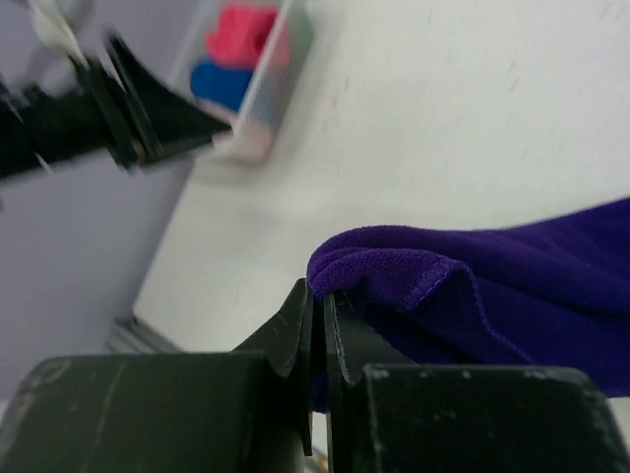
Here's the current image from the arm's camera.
Relative to the camera, pixel (65, 204) sits at a depth of 651 millimeters.
Of the pair pixel (25, 44) and pixel (261, 338), the one farther out is pixel (25, 44).
The depth of pixel (318, 220) exceeds that of pixel (484, 202) by 116 millimeters.
Checking pixel (262, 24) against pixel (554, 113), the one with less depth is pixel (554, 113).
The Euclidean distance from pixel (484, 202) to pixel (65, 204) measures 656 millimeters.
Pixel (262, 24) lies at a distance from pixel (261, 338) of about 603 millimeters.
